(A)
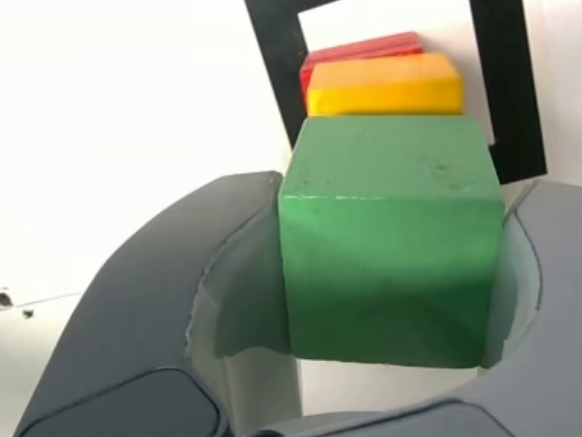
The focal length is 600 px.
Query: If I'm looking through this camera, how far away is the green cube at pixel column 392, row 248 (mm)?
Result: 102
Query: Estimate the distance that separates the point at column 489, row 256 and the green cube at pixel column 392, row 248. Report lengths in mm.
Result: 16
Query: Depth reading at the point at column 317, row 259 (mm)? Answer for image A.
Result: 105
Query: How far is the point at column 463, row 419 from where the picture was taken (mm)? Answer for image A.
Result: 60
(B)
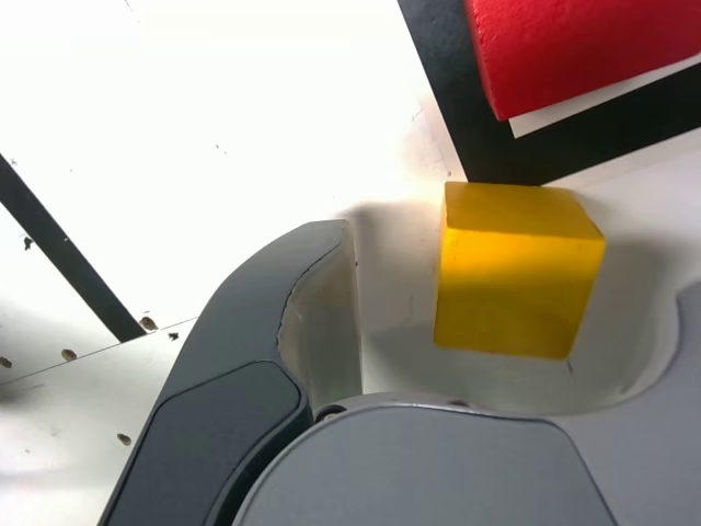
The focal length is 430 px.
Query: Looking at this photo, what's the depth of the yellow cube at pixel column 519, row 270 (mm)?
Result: 112
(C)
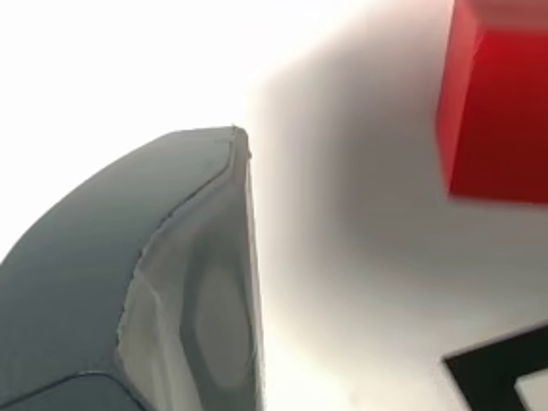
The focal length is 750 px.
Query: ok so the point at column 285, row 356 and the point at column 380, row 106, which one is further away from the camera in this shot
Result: point at column 285, row 356
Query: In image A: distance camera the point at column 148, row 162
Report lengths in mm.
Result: 257
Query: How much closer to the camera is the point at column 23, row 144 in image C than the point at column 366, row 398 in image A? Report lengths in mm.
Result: 76
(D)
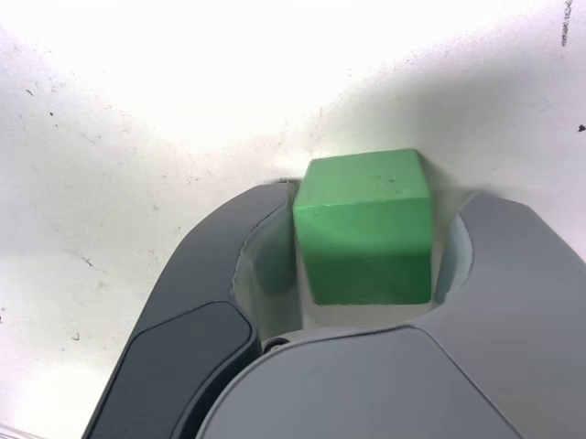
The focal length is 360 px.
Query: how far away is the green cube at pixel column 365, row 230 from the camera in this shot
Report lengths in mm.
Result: 103
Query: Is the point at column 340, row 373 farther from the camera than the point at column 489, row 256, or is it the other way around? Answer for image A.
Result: point at column 340, row 373
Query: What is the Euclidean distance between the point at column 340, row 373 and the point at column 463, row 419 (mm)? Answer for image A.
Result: 238
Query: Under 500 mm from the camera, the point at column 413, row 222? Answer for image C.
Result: Yes
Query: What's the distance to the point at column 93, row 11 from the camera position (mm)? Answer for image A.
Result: 233
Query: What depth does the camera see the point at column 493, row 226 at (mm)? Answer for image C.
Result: 218
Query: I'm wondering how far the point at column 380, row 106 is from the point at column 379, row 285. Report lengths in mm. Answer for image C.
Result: 59
